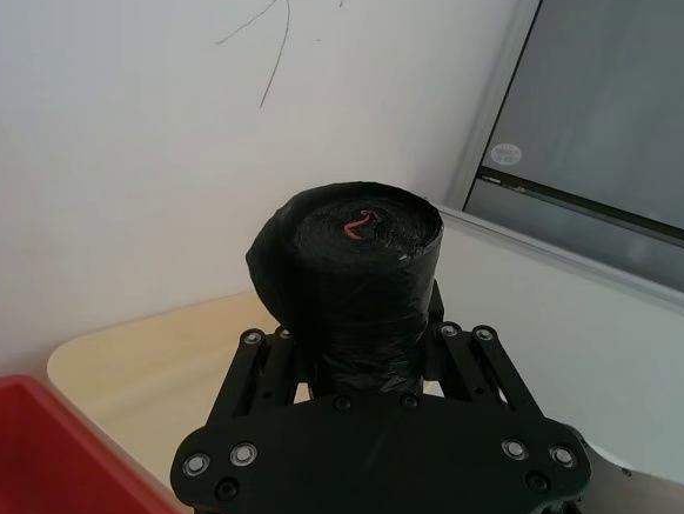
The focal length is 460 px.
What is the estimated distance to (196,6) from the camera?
0.361 meters

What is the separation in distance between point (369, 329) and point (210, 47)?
340 mm

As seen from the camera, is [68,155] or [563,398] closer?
[68,155]

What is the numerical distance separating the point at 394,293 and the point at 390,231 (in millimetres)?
19

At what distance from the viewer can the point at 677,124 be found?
921mm

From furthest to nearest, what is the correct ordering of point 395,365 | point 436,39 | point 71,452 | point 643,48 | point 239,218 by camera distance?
point 643,48, point 436,39, point 239,218, point 71,452, point 395,365

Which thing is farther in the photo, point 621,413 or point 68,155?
point 621,413

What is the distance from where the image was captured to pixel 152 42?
13.62 inches

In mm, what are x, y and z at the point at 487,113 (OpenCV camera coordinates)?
(340, -335, 1072)

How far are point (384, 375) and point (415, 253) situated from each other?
0.135 ft

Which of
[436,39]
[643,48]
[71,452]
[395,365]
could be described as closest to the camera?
[395,365]

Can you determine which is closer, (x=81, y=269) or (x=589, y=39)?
(x=81, y=269)

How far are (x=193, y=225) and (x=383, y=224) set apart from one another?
0.363m

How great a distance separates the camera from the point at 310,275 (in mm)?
129

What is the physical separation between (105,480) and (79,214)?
0.629 feet

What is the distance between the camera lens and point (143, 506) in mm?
272

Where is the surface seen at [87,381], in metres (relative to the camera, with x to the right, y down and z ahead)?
(-0.223, 0.109, 0.406)

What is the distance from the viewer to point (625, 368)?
0.807 m

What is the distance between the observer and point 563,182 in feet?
3.396

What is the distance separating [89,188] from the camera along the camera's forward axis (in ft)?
1.161

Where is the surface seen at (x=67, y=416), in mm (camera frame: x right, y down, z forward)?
(-186, 108, 313)

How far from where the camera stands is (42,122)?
0.308 m

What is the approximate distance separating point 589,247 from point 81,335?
102.2 cm
